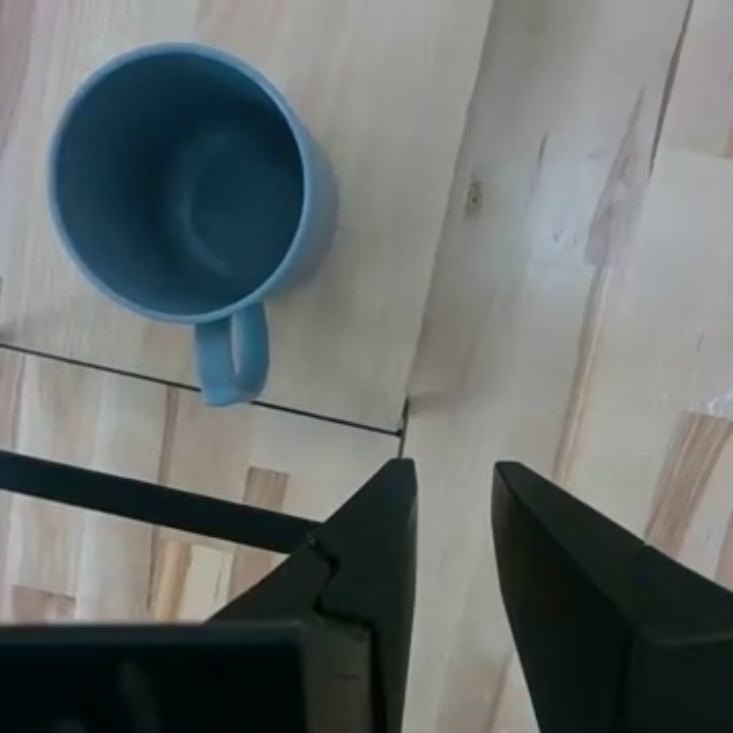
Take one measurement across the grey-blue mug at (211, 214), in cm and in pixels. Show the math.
Actual size ≈ 8.7 cm
Edges: (86, 82), (283, 290)
Apparent size = sqrt((283 - 86)^2 + (290 - 82)^2) = 286 px
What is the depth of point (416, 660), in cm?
38.2
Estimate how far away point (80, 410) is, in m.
0.37
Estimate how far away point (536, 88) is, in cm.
32.7
